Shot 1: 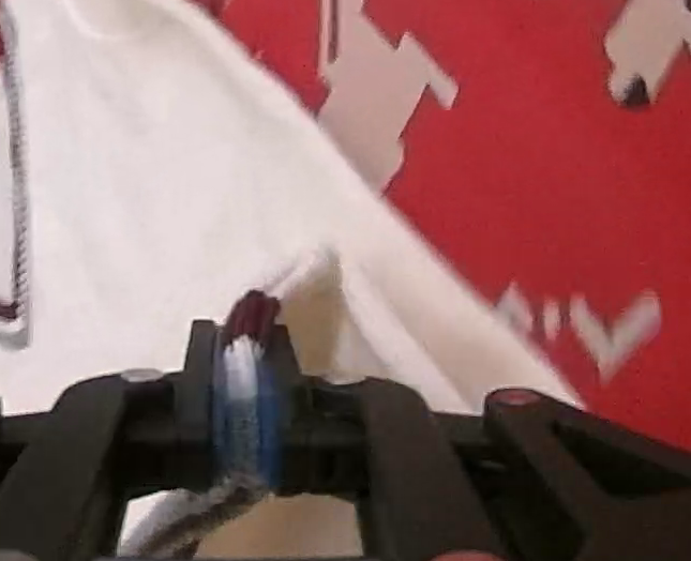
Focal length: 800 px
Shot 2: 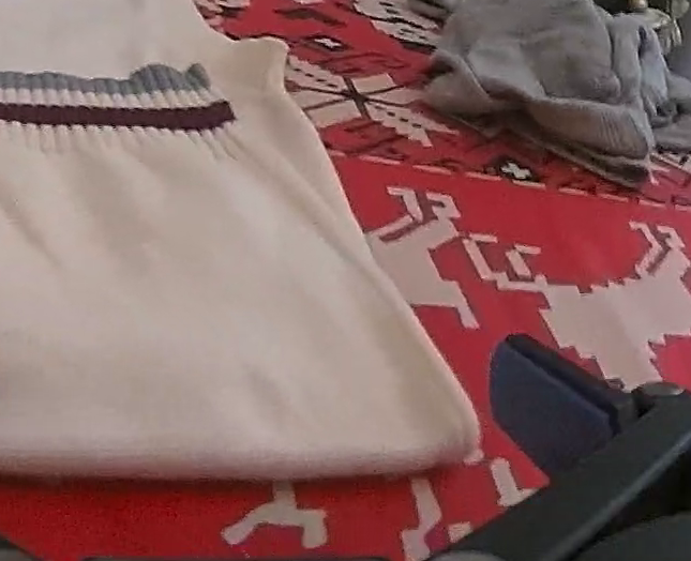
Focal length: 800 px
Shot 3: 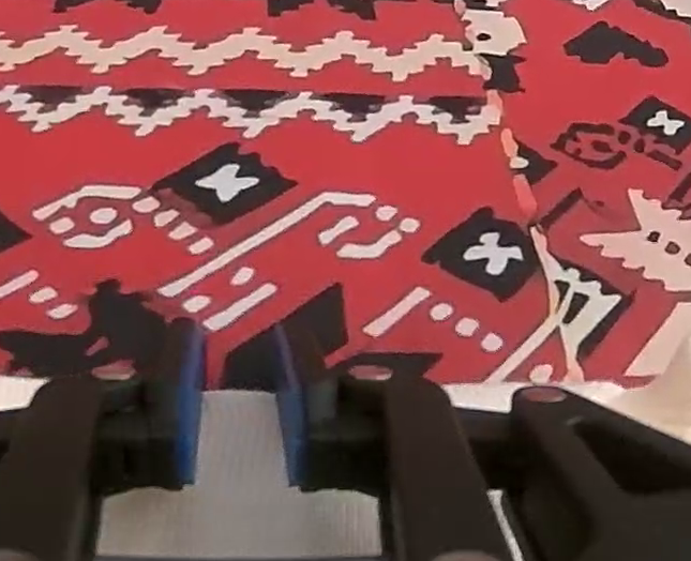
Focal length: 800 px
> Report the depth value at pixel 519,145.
24.1 cm.
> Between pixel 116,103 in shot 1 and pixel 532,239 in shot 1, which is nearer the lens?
Pixel 532,239 in shot 1.
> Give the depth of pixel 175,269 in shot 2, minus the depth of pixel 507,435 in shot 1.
11.8 cm.
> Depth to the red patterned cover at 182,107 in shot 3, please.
23.9 cm.
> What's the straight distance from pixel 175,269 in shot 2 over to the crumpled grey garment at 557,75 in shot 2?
27.4 cm.
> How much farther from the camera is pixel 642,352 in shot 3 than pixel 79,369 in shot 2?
2.8 cm.
